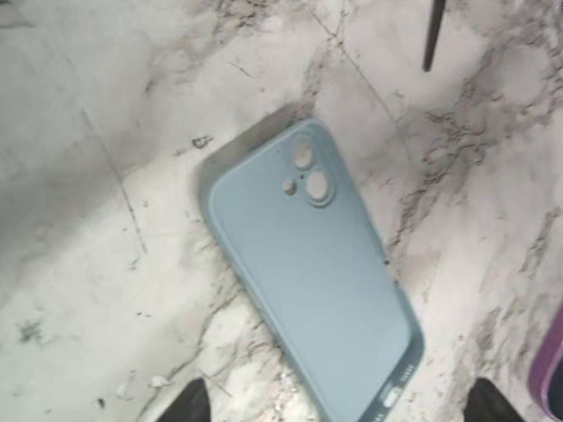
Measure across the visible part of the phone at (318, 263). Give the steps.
Real size ~ 15.5 cm
Edge pixels: (253, 152), (398, 400)
Size in the image = sqrt((398 - 253)**2 + (400 - 152)**2) = 287 px
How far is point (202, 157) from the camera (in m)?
0.172
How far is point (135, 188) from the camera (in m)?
0.154
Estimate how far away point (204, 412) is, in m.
0.092
